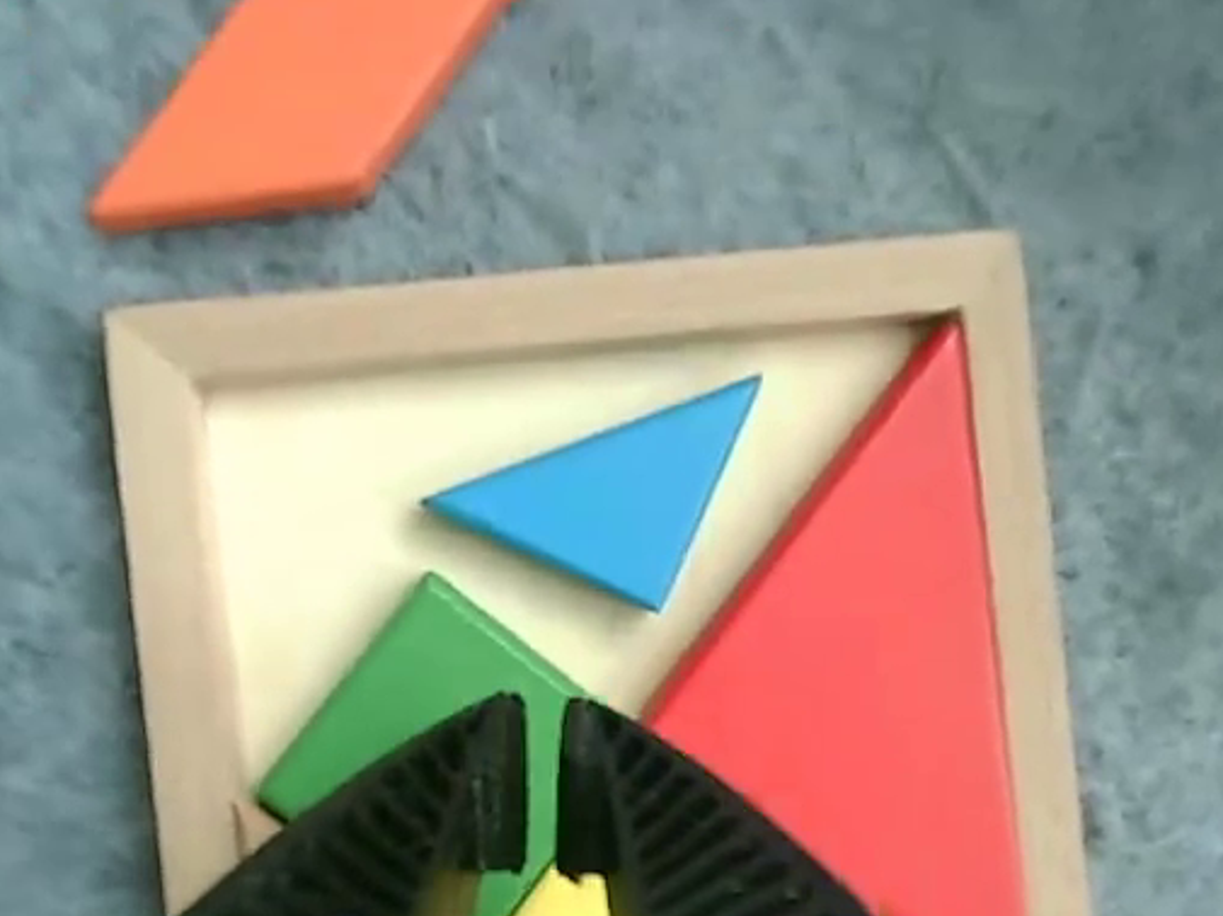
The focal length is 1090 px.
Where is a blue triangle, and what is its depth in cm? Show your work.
Location: (606, 493)
Edge pixels: (589, 435), (652, 610)
Size in the image = √((652 - 589)² + (610 - 435)²) = 186 px
Physical size ≈ 2.5 cm
Depth = focal length · physical size / size in the image = 1090 · 2.5 / 186 = 14.7 cm
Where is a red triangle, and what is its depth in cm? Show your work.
Location: (885, 670)
Edge pixels: (651, 715), (998, 678)
Size in the image = √((998 - 651)² + (715 - 678)²) = 349 px
Physical size ≈ 4.7 cm
Depth = focal length · physical size / size in the image = 1090 · 4.7 / 349 = 14.7 cm
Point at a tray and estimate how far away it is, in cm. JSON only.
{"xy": [146, 597], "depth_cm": 13.7}
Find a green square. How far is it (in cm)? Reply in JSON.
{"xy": [412, 694], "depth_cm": 13.9}
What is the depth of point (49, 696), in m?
0.144
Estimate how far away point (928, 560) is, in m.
0.146
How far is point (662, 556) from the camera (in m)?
0.144
